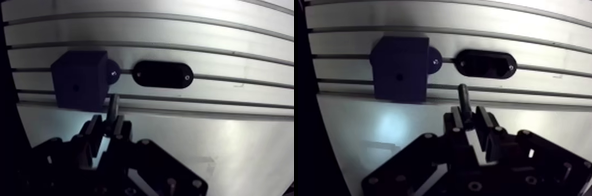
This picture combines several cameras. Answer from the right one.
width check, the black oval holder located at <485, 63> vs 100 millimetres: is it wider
no

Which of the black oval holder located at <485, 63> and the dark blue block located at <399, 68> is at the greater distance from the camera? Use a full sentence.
For the black oval holder located at <485, 63> versus the dark blue block located at <399, 68>, the deeper object is the black oval holder.

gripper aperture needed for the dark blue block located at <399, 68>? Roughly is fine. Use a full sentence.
The dark blue block located at <399, 68> is approximately 77 millimetres in width.

